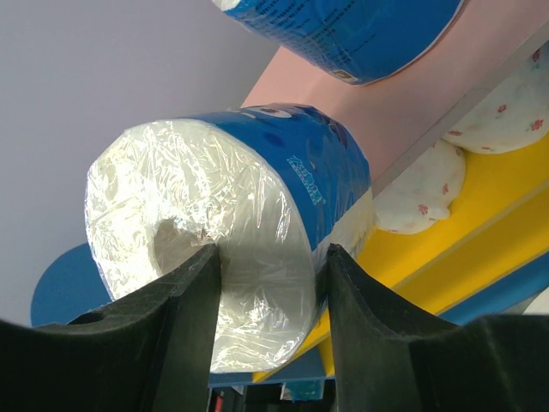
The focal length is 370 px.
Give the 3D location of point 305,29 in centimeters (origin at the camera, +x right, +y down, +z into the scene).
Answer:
(1.6, -9.1, 19.0)

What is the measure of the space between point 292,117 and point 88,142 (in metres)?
0.364

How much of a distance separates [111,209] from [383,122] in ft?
0.520

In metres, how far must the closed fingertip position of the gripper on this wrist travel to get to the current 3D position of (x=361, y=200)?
0.064

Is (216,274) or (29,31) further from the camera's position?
(29,31)

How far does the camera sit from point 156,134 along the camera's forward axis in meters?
0.138

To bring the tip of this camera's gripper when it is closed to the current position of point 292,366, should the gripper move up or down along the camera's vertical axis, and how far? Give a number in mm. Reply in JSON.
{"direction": "down", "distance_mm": 219}

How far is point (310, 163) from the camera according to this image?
143 millimetres

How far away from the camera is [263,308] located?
14.0 cm

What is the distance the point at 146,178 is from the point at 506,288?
53.2 centimetres

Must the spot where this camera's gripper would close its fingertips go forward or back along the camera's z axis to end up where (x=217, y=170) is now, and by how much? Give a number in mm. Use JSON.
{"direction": "back", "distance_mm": 19}

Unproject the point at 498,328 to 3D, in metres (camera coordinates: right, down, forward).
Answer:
(0.020, 0.011, 0.032)

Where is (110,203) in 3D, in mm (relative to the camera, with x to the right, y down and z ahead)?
(-67, -1, 154)

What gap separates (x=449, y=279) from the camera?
0.439 meters

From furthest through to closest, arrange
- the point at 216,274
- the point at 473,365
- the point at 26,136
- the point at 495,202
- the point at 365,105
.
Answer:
the point at 26,136
the point at 495,202
the point at 365,105
the point at 216,274
the point at 473,365

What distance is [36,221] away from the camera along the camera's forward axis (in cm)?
50.4

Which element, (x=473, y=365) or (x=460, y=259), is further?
(x=460, y=259)

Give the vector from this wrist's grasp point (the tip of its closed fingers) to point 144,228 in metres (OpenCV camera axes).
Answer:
(-0.052, -0.009, 0.001)

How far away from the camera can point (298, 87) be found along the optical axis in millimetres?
313

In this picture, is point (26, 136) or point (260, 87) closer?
point (260, 87)

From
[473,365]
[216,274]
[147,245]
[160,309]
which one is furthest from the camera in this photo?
[147,245]

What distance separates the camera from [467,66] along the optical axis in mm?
184

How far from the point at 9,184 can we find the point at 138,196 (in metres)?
0.407

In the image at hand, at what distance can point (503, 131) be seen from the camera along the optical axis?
0.840 feet

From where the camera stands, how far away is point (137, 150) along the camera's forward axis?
14.3cm

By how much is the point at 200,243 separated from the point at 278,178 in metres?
0.042

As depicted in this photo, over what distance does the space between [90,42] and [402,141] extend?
0.330 metres
